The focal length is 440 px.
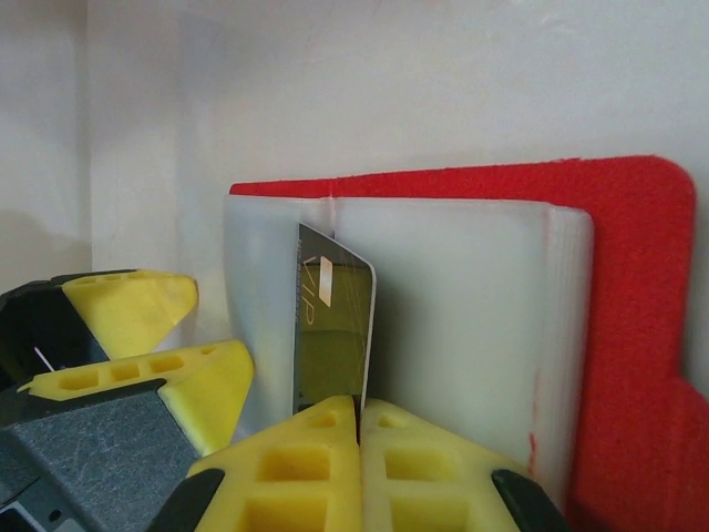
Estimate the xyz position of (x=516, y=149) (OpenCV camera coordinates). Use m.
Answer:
(0.030, -0.022, 0.080)

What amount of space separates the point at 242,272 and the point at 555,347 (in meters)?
0.13

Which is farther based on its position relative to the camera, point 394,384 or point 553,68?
point 394,384

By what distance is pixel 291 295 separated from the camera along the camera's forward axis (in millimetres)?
137

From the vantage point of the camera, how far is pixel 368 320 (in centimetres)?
9.3

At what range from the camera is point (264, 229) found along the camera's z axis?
0.503 feet

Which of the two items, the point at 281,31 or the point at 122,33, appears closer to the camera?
the point at 281,31

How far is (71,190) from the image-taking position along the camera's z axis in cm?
60.4

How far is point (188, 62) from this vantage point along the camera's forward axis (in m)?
0.23

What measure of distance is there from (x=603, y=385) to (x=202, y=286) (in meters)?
0.20

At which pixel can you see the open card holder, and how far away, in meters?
(632, 334), 0.062 meters

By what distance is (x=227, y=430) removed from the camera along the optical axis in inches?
5.41

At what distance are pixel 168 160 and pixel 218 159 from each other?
8.7 cm

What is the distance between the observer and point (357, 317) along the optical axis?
0.10m

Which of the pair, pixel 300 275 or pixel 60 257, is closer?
pixel 300 275

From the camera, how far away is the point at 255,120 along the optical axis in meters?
0.17

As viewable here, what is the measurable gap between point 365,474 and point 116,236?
1.432 ft

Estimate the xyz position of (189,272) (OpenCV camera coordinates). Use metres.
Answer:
(-0.090, 0.003, 0.240)
